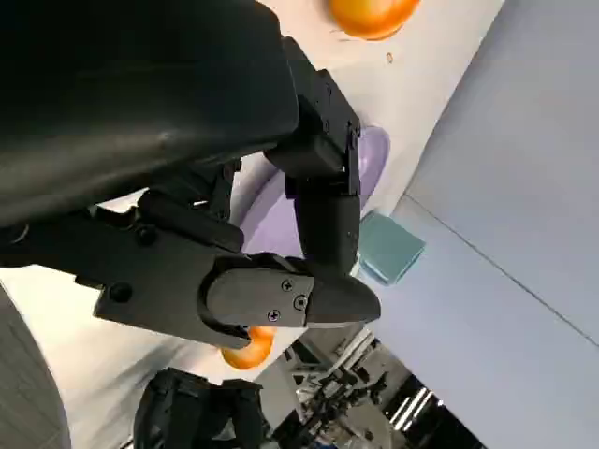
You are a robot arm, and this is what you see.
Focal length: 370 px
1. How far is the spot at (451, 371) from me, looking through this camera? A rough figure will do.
approx. 722 millimetres
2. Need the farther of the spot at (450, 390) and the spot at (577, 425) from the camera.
the spot at (450, 390)
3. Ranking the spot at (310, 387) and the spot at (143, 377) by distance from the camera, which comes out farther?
the spot at (310, 387)
